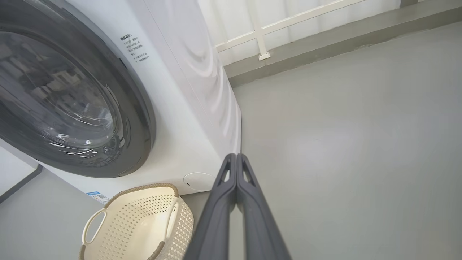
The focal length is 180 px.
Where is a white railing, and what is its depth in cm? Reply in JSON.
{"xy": [260, 31], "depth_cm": 99.4}
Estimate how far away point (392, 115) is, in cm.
50.0
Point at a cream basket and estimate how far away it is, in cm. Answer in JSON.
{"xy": [145, 229], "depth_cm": 57.2}
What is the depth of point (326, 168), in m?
0.464
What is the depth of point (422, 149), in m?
0.394
